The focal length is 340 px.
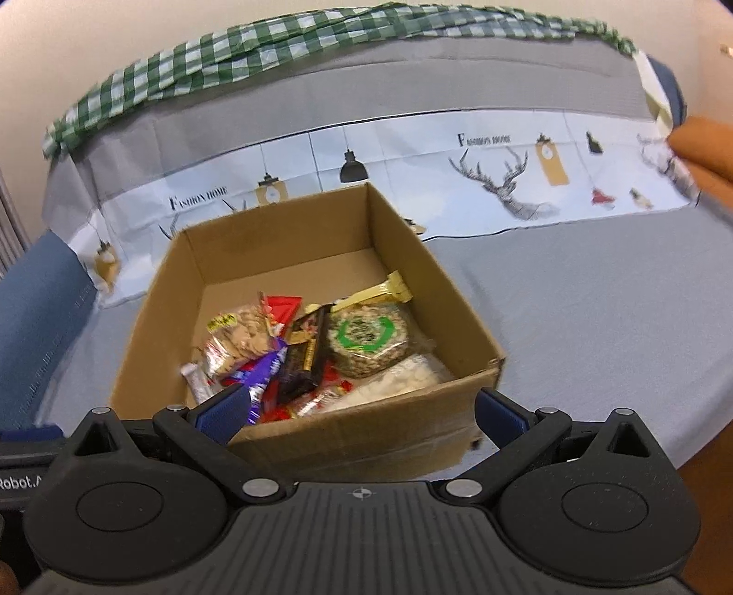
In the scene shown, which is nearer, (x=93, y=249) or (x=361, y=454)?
(x=361, y=454)

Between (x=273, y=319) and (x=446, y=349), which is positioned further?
(x=273, y=319)

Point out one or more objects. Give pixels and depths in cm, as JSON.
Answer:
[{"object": "open cardboard box", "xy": [153, 315], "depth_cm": 31.1}, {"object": "purple pack", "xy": [265, 373], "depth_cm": 30.4}, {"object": "round green-labelled rice cake", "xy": [366, 338], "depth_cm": 32.8}, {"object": "green checked cloth", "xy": [227, 49], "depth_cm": 51.7}, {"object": "black pack", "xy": [302, 362], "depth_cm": 30.1}, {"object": "grey cloth", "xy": [573, 297], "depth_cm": 41.9}]

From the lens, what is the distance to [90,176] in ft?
1.76

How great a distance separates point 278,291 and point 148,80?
1.819 ft

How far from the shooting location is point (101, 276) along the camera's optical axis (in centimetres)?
58.2

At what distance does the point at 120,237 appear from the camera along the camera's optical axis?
0.60 meters

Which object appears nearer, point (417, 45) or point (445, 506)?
point (445, 506)

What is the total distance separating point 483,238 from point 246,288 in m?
0.39

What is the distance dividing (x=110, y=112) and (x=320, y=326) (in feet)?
2.15

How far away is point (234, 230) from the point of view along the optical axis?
0.45m

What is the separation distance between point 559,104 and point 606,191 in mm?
244

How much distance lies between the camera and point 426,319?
13.24 inches

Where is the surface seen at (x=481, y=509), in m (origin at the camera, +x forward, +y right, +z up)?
(0.049, 0.020, -0.037)

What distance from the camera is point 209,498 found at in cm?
4.9

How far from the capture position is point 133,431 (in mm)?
76

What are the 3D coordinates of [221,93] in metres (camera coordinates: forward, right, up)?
(0.556, -0.287, 0.410)

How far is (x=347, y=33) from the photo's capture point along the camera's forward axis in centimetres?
54.9
